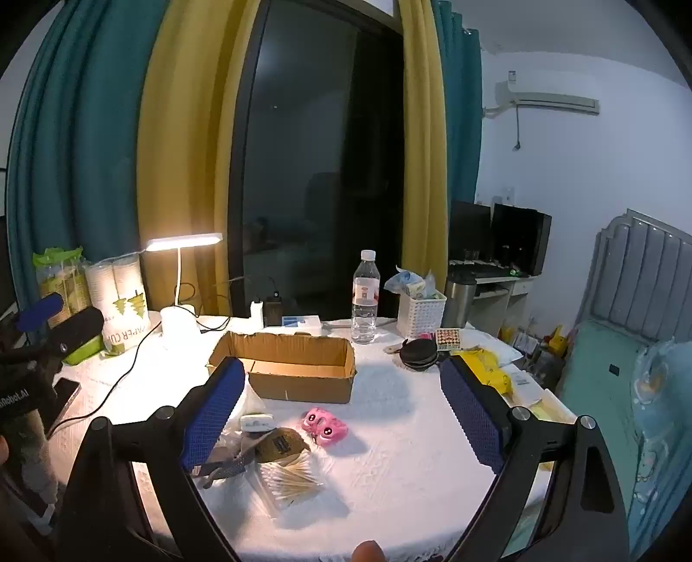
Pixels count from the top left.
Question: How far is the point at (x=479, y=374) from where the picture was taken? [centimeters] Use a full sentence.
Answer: Relative to the camera, the point at (x=479, y=374) sits at a depth of 44.6 cm.

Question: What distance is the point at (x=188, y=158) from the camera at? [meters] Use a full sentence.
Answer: The camera sees the point at (x=188, y=158) at a depth of 0.597 m.

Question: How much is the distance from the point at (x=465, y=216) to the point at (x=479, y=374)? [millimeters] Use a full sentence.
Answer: A straight line from the point at (x=465, y=216) to the point at (x=479, y=374) would be 1377 mm long.

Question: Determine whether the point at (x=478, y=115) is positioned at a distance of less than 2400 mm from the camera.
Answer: Yes

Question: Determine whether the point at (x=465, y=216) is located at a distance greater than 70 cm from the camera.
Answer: Yes

